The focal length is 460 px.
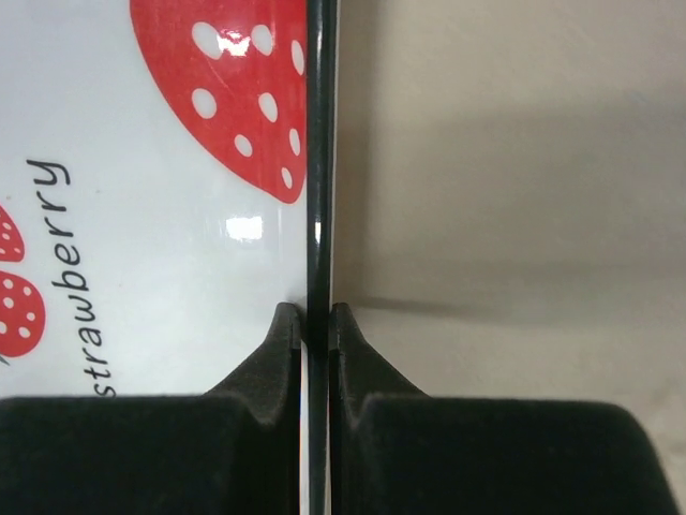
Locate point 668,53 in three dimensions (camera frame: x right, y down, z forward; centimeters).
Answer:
(7.5, -4.7, 11.0)

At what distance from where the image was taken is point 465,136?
127 mm

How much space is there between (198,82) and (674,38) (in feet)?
0.388

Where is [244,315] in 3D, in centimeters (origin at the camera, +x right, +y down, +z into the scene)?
(-3.4, 2.0, 15.9)

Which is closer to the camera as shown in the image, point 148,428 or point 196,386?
point 148,428

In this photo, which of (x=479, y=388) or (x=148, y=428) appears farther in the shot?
(x=479, y=388)

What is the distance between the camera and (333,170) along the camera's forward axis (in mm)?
132

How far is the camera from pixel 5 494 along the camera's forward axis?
0.096 feet

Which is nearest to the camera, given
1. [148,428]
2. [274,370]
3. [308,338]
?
[148,428]

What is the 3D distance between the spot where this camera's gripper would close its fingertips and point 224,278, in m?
0.034

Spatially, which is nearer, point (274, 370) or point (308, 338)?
point (274, 370)

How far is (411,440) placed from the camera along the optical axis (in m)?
0.033

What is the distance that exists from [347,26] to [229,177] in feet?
0.177

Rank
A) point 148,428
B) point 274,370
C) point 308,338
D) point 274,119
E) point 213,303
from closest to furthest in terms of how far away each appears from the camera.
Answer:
point 148,428, point 274,370, point 308,338, point 274,119, point 213,303

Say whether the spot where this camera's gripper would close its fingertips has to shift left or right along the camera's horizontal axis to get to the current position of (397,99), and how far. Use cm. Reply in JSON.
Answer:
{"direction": "right", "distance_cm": 2.3}

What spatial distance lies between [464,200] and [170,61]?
9.2cm

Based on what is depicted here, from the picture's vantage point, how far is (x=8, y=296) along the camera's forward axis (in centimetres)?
16.9

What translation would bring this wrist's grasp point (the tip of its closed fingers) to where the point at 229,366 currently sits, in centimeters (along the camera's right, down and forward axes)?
(-3.4, 2.2, 2.0)

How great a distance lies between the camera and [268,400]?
74mm

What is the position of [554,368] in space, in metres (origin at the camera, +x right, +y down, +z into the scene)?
(0.069, 0.036, 0.152)

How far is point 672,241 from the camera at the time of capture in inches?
5.04

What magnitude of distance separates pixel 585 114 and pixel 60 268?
172 millimetres

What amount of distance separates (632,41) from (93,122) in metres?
0.147

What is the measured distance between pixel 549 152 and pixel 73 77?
137mm

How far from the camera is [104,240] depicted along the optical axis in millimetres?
153

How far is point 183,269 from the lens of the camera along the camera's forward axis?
15.5cm

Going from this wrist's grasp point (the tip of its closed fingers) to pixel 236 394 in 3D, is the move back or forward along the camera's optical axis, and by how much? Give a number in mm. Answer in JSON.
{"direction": "back", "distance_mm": 71}
